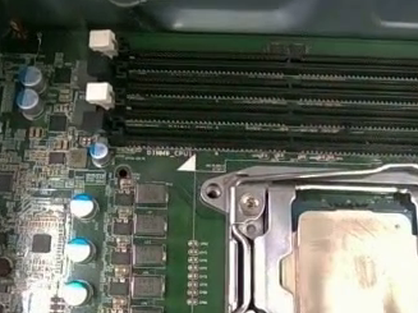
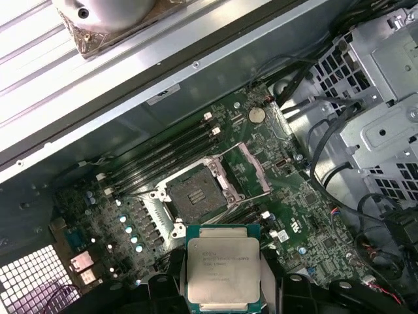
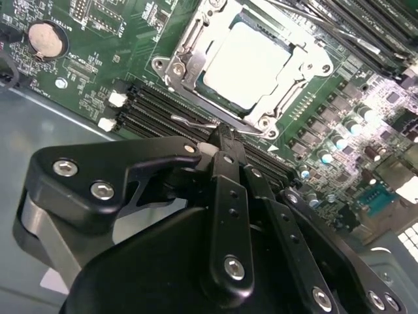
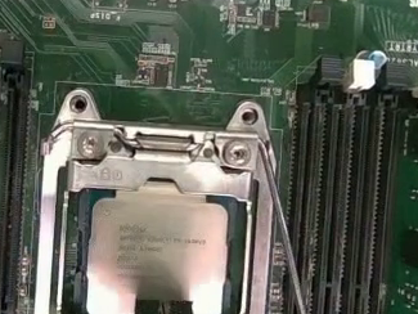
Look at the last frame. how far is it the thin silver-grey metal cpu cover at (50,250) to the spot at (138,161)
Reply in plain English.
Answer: The straight-line distance between the thin silver-grey metal cpu cover at (50,250) and the spot at (138,161) is 4.0 cm.
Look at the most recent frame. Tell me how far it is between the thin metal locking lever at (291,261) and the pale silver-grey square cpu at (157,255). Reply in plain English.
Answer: The vector from the thin metal locking lever at (291,261) to the pale silver-grey square cpu at (157,255) has a length of 4.5 cm.
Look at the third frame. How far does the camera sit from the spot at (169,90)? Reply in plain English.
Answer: The spot at (169,90) is at a depth of 17.6 cm.
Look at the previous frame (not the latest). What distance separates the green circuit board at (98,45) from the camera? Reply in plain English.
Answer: Relative to the camera, the green circuit board at (98,45) sits at a depth of 16.4 cm.
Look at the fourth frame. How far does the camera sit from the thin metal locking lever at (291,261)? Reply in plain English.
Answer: Measured from the camera, the thin metal locking lever at (291,261) is 17.6 cm away.
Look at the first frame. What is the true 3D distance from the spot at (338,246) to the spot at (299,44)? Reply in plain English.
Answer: The spot at (338,246) and the spot at (299,44) are 7.8 cm apart.
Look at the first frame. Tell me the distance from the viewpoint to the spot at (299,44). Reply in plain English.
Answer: Seen from the camera, the spot at (299,44) lies at a depth of 19.6 cm.
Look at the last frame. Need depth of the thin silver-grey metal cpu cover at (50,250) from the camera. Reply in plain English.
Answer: The thin silver-grey metal cpu cover at (50,250) has a depth from the camera of 16.0 cm.
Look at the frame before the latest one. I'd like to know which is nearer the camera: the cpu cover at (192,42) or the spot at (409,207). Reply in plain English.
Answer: Of the cpu cover at (192,42) and the spot at (409,207), the lower depth value goes to the cpu cover at (192,42).
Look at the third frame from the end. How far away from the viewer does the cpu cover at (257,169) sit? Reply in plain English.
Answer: The cpu cover at (257,169) has a depth from the camera of 31.7 cm.
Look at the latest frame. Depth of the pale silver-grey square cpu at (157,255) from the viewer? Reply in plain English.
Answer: The distance between the lens and the pale silver-grey square cpu at (157,255) is 16.1 cm.
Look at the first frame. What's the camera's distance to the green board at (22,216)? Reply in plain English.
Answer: The camera is separated from the green board at (22,216) by 17.2 cm.
